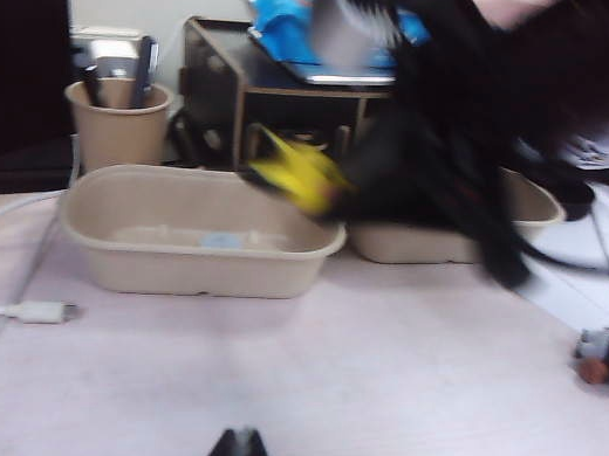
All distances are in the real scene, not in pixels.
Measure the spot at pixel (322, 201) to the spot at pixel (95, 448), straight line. 16.0 cm
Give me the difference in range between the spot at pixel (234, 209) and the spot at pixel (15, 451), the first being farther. 17.3 cm
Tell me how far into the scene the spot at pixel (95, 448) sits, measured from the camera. 25.1 cm
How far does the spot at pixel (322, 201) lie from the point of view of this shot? 25.7 cm
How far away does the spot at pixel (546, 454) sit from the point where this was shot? 28.6 cm
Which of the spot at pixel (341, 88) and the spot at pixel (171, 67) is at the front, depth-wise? The spot at pixel (341, 88)
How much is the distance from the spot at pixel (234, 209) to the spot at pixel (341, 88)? 13.2 cm
